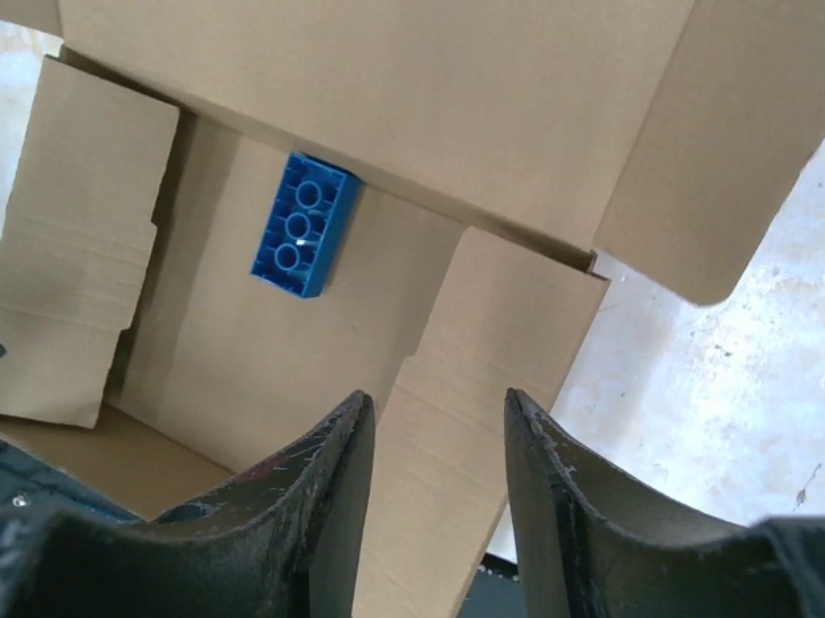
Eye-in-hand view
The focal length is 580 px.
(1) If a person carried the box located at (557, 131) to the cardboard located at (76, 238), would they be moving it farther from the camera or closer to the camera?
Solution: Farther.
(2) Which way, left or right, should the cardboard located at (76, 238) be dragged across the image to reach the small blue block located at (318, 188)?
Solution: Right.
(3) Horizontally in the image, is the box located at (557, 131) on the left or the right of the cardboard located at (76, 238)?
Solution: Right.
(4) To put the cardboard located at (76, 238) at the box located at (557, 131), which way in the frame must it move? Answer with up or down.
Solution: Up.
